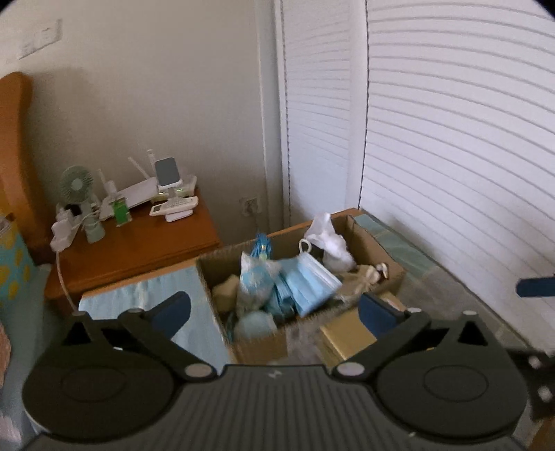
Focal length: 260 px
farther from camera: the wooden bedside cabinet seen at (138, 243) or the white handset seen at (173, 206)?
the white handset
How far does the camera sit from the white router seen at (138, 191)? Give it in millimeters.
718 mm
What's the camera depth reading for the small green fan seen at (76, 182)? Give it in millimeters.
513 mm
